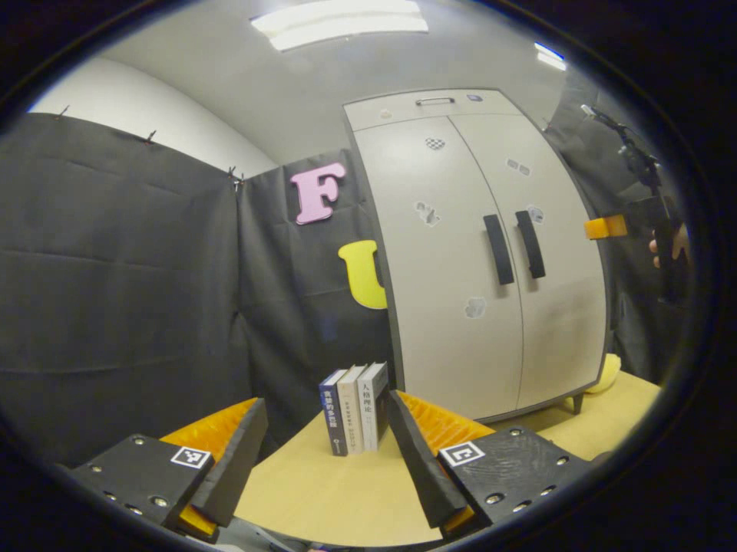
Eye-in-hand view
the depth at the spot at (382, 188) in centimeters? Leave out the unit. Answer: 52.3
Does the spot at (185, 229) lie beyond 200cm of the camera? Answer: No.
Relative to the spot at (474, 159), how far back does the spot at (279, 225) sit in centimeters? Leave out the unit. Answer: 70.2
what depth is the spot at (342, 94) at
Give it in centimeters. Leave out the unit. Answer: 173.6
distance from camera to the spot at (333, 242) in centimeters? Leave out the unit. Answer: 113.5
